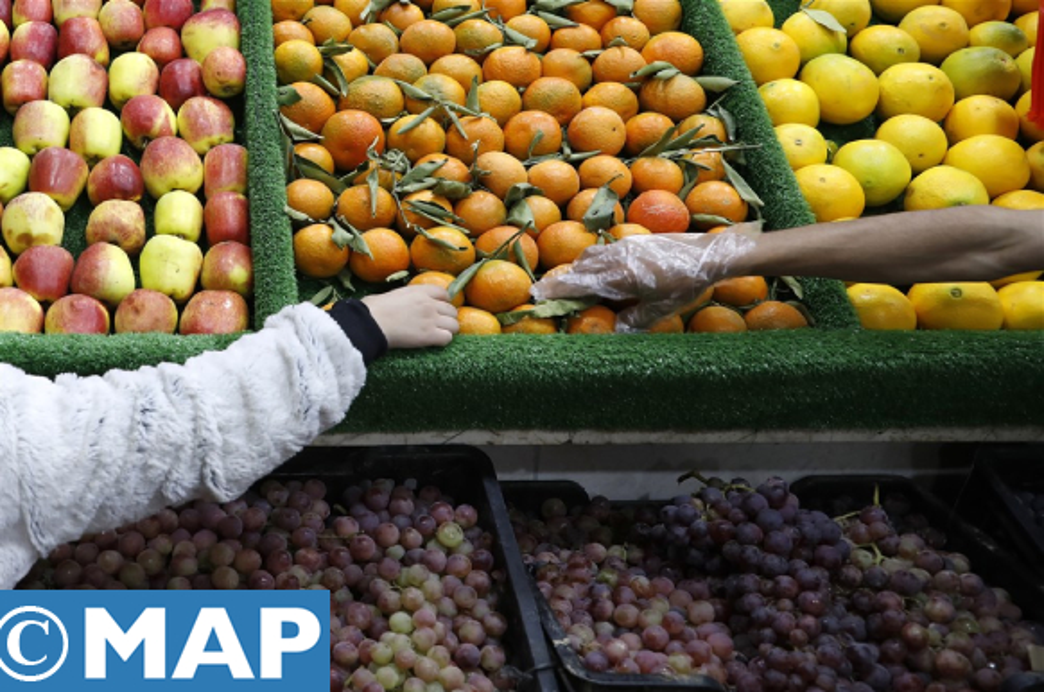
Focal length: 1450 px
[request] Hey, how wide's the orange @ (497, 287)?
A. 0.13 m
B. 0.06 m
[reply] B
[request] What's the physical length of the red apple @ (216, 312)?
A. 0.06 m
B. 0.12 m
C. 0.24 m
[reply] A
